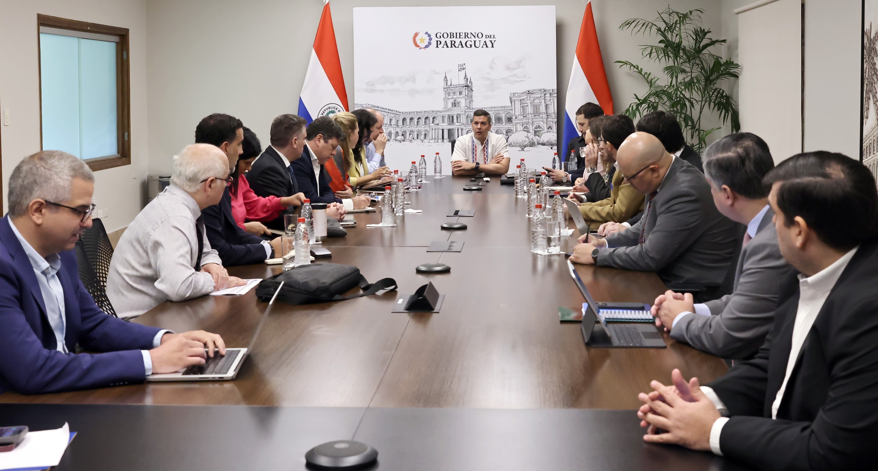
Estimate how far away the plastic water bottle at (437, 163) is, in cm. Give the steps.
Edges: (436, 152), (438, 178)
Real size ≈ 28.3 cm
Apparent size = √((438 - 436)² + (178 - 152)²) = 26 px
Focal length ≈ 780 px
Depth = focal length × real size / apparent size = 780 × 28.3 / 26 = 849.0 cm
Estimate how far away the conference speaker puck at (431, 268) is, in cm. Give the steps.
Edges: (415, 268), (451, 268)
Real size ≈ 14.6 cm
Apparent size = 451 - 415 = 36 px
Depth = focal length × real size / apparent size = 780 × 14.6 / 36 = 316.3 cm
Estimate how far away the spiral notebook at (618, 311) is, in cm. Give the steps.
Edges: (582, 311), (650, 312)
Real size ≈ 21.3 cm
Apparent size = √((650 - 582)² + (312 - 311)²) = 68 px
Depth = focal length × real size / apparent size = 780 × 21.3 / 68 = 244.3 cm
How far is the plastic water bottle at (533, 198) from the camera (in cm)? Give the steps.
Edges: (532, 178), (531, 216)
Real size ≈ 24.1 cm
Apparent size = √((532 - 531)² + (216 - 178)²) = 38 px
Depth = focal length × real size / apparent size = 780 × 24.1 / 38 = 494.7 cm
